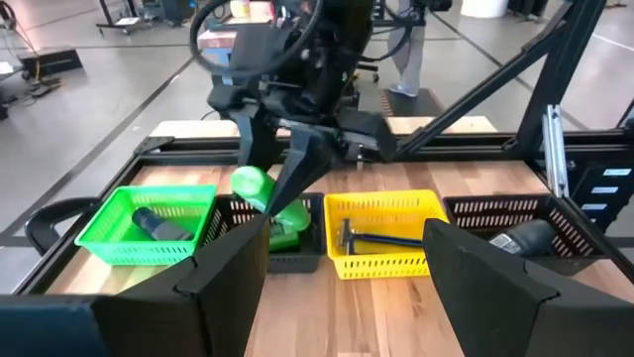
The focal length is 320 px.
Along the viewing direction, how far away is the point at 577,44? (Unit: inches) 18.5 inches
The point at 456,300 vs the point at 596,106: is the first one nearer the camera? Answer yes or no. yes
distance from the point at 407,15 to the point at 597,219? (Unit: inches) 51.2 inches
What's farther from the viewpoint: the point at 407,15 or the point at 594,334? the point at 407,15
